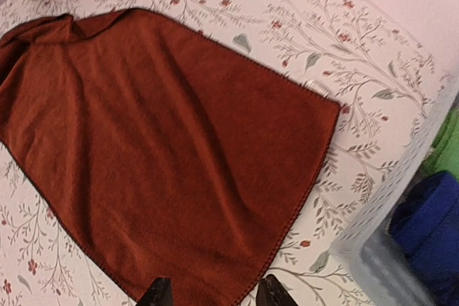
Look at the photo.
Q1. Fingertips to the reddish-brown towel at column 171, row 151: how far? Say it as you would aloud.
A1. seven inches

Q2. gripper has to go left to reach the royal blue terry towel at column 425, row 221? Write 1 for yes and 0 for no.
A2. 0

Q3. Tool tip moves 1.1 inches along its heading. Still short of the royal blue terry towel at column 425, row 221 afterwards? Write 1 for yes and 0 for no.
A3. 1

